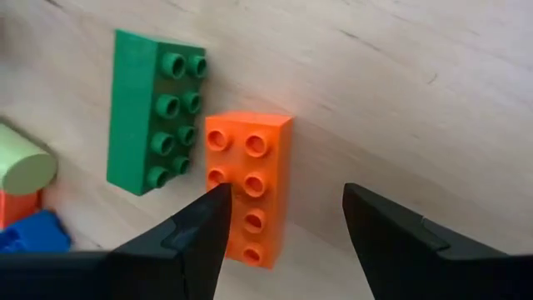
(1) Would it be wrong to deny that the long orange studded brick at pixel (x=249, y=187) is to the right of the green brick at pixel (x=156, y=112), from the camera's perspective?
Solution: yes
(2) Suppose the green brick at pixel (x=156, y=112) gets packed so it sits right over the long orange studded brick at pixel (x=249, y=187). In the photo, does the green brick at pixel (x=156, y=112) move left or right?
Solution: right
